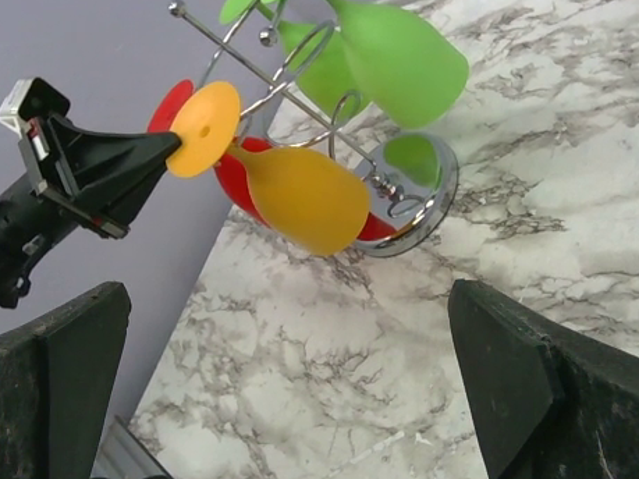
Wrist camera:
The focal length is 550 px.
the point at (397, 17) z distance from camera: 42.8 cm.
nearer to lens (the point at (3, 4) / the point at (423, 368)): The point at (423, 368).
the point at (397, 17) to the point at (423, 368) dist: 29.5 cm.
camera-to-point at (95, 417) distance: 12.5 cm.
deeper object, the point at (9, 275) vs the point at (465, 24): The point at (465, 24).
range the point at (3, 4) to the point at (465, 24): 58.8 cm.
